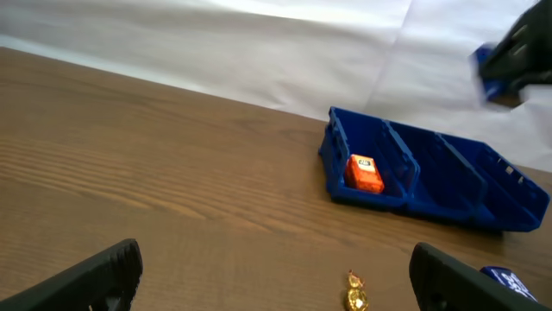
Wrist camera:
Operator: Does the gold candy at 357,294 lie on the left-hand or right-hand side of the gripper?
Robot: My answer: right.
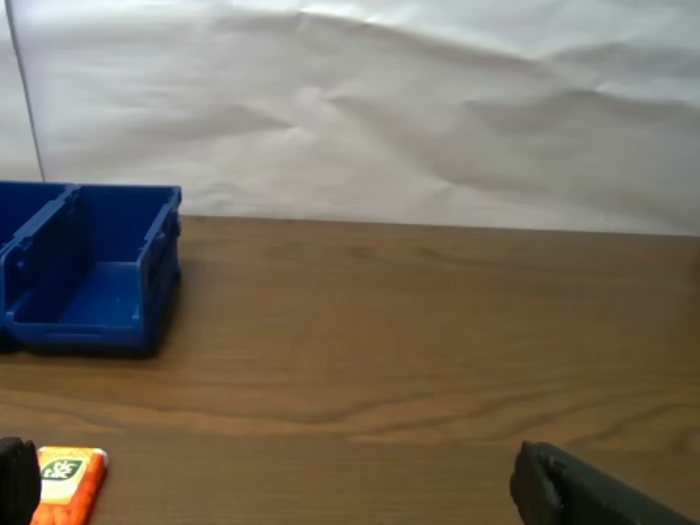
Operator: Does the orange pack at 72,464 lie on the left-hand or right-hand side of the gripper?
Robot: My answer: left.
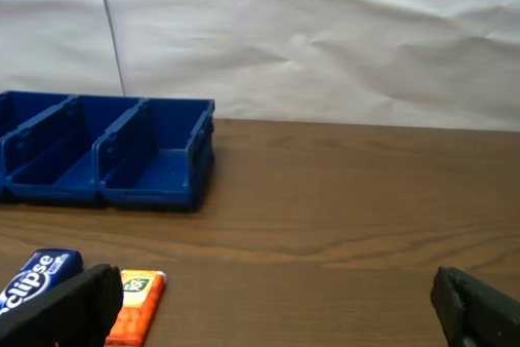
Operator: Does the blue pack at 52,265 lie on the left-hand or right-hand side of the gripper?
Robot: My answer: left.
